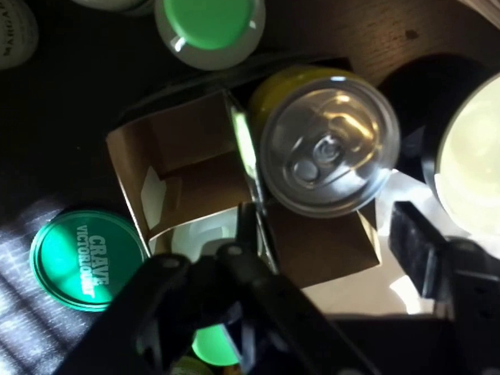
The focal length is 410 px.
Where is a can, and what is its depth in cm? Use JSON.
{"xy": [323, 118], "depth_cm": 13.8}
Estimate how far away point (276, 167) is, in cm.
14.3
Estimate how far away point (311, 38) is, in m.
0.27
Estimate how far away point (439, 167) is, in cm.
24.4
